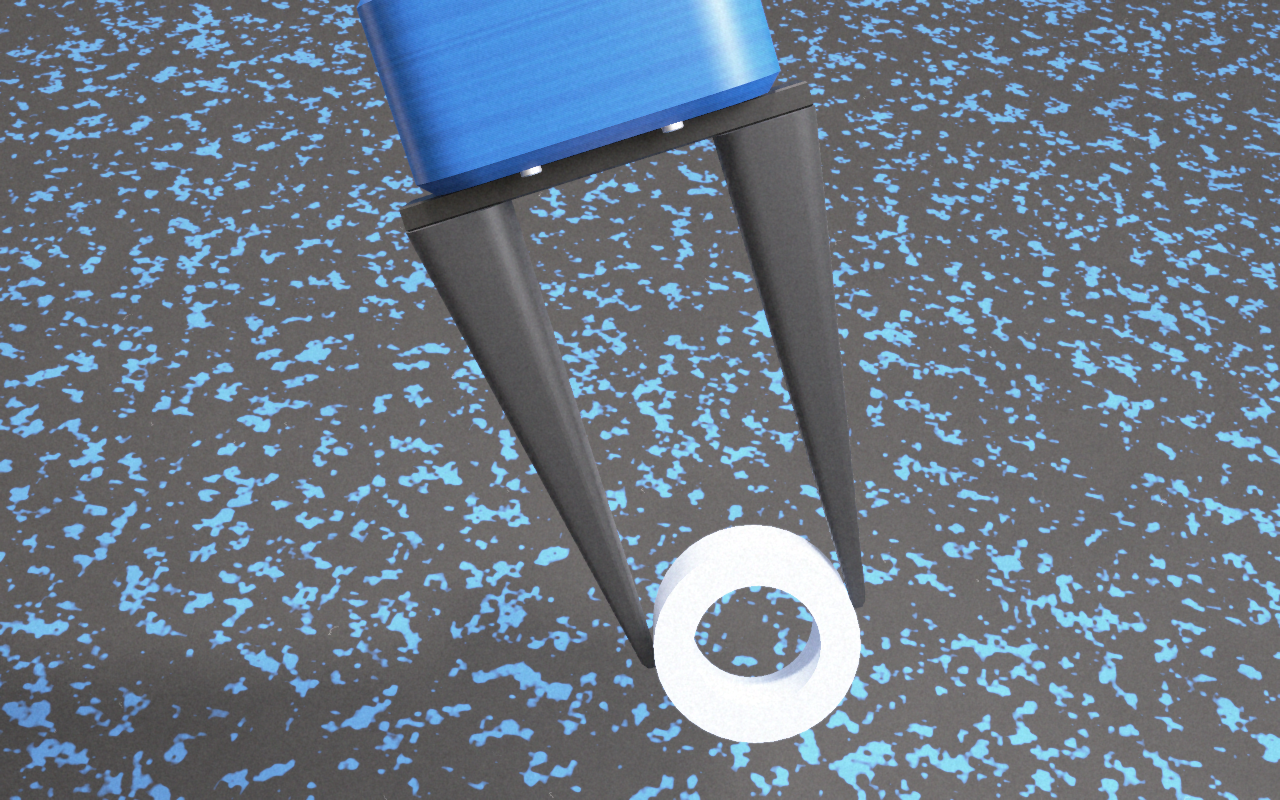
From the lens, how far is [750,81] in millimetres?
353

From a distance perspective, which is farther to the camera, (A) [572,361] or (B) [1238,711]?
(A) [572,361]

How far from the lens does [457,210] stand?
367 mm

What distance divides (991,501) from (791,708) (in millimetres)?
424

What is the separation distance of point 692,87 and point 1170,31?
98.0 cm

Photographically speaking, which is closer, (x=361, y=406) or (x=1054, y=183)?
(x=361, y=406)

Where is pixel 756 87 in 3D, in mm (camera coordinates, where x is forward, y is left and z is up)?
(356, -26, 71)

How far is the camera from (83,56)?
42.81 inches

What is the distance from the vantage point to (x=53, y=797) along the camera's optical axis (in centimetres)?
62.8

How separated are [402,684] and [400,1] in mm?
400

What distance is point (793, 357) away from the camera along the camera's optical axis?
1.230 ft

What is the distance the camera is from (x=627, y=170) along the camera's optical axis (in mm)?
1015

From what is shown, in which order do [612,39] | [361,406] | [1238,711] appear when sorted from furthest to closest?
[361,406]
[1238,711]
[612,39]

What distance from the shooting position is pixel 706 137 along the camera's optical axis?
36.4 centimetres

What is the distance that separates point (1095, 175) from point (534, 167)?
0.769 meters

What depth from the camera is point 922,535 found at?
2.534ft

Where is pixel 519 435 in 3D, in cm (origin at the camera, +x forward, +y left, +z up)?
(38.0, 2.9, -0.9)

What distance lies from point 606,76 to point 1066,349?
0.603m

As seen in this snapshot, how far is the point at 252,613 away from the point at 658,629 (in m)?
0.367

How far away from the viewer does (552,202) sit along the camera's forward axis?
981 millimetres

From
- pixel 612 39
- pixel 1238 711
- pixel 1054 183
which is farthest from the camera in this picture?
pixel 1054 183

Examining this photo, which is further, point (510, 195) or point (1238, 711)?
point (1238, 711)

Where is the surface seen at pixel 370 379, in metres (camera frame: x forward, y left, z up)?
(0.839, 0.144, 0.011)
